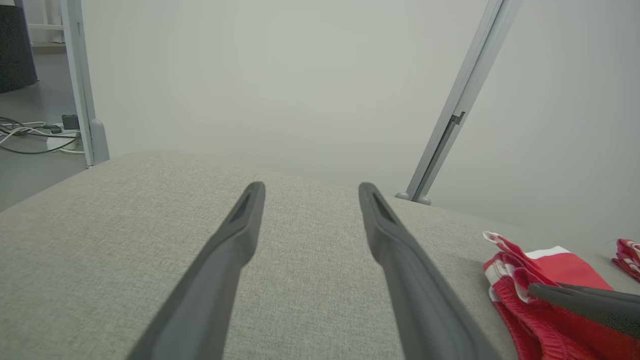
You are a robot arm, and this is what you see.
the spot at pixel (x=89, y=258) depth value = 212 mm.
the spot at pixel (x=175, y=245) distance from lens = 243 mm.
distant one of the spot at pixel (x=334, y=348), the spot at pixel (x=550, y=167) = The spot at pixel (x=550, y=167).
the spot at pixel (x=403, y=165) or the spot at pixel (x=203, y=157) farther away = The spot at pixel (x=403, y=165).
the spot at pixel (x=186, y=47) distance from viewpoint = 610 mm.
the spot at pixel (x=89, y=258) distance from the spot at pixel (x=203, y=157) = 252 mm.
